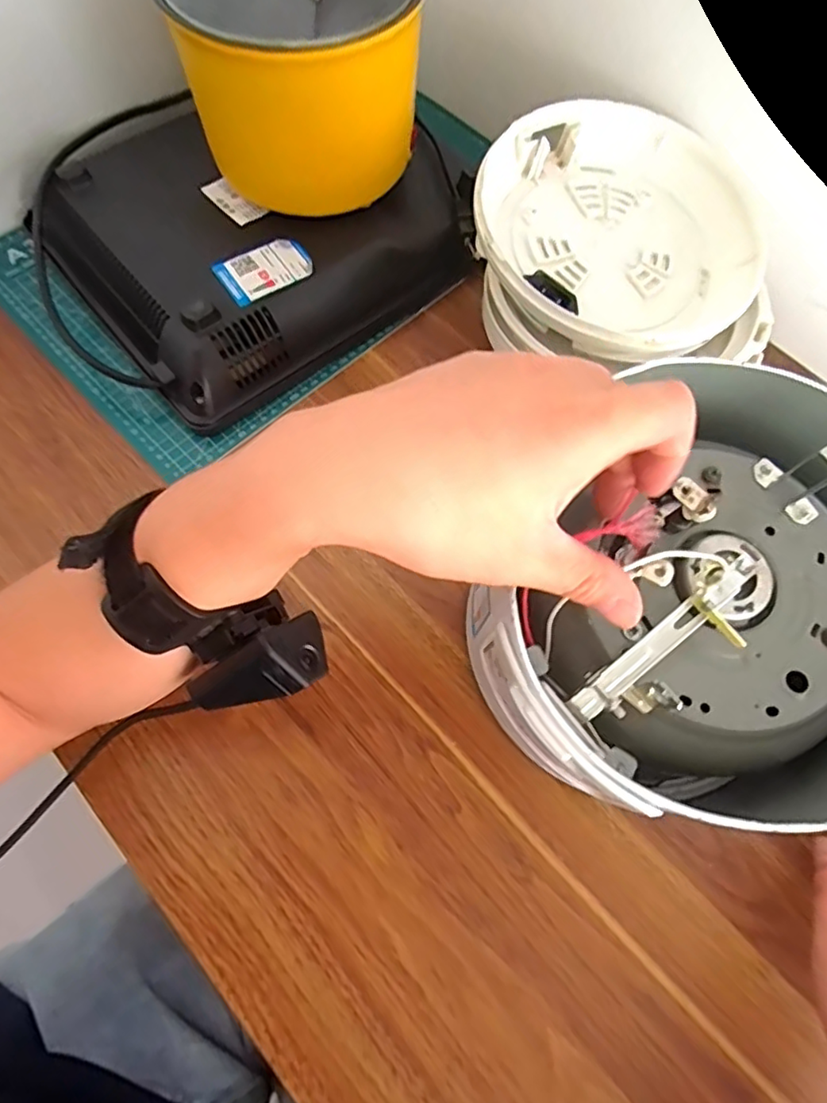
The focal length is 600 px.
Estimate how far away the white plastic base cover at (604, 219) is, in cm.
43.1
